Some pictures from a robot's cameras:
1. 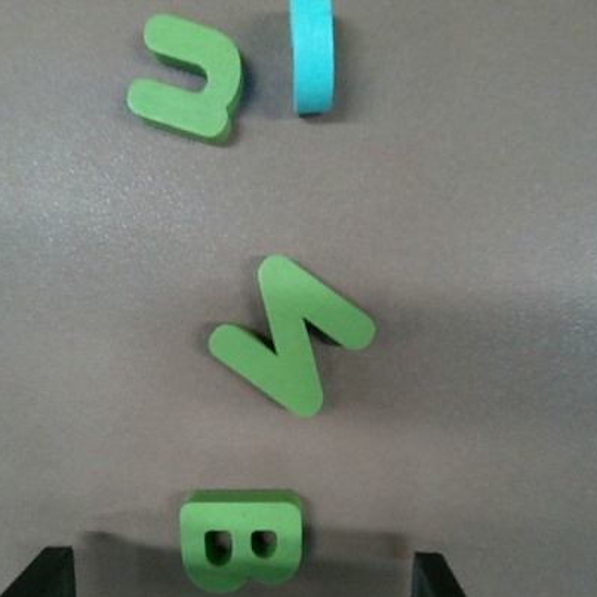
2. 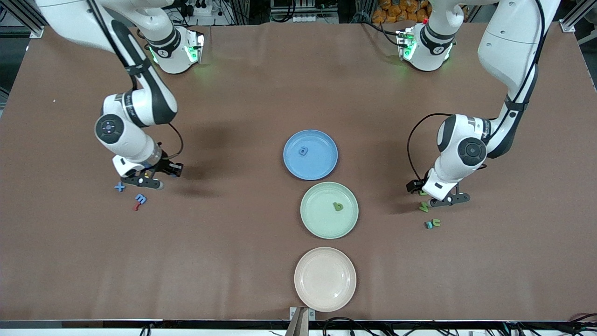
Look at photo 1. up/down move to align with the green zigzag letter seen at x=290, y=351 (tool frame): Up: 6.7 centimetres.
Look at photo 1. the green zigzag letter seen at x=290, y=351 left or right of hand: Right.
